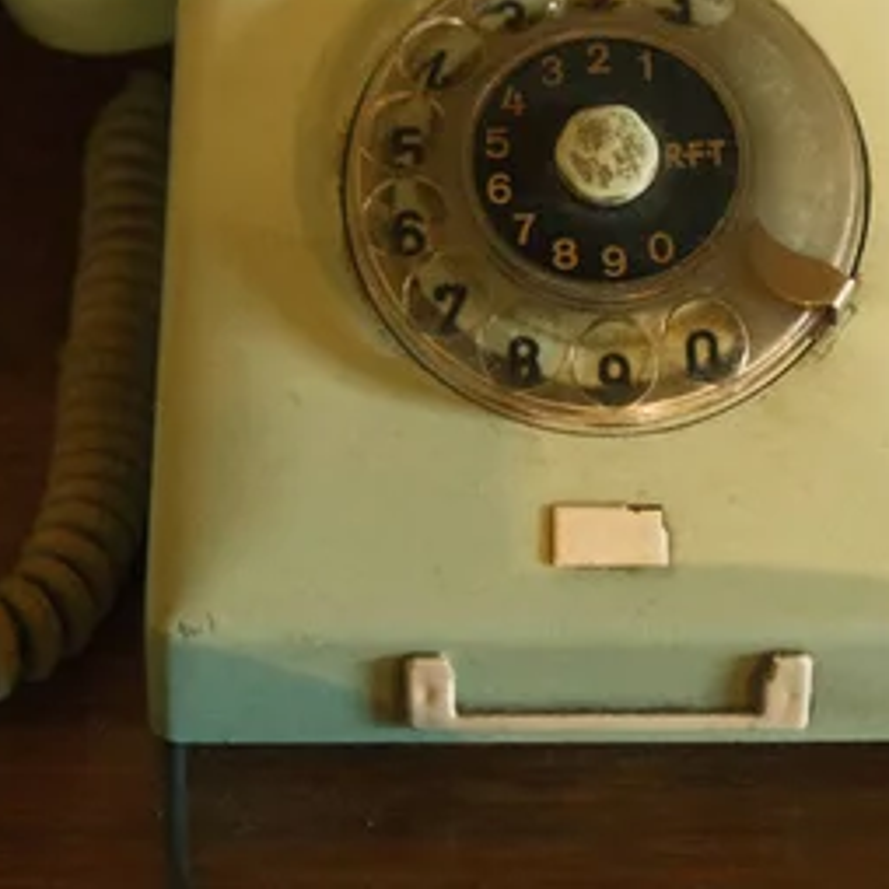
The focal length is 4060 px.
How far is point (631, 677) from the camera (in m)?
0.675
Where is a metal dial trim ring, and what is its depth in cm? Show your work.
Position in the image: (603, 187)
Edge pixels: (344, 159), (862, 215)
Size in pixels = √((862 − 344)² + (215 − 159)²) = 521 px
Actual size ≈ 8.9 cm
Depth = focal length × actual size ÷ size in pixels = 4060 × 8.9 ÷ 521 = 69.4 cm
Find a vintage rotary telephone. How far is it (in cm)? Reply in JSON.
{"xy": [516, 201], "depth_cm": 68.9}
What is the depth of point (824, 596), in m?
0.672
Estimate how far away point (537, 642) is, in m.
0.669
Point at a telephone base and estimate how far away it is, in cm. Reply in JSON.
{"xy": [673, 530], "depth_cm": 67.4}
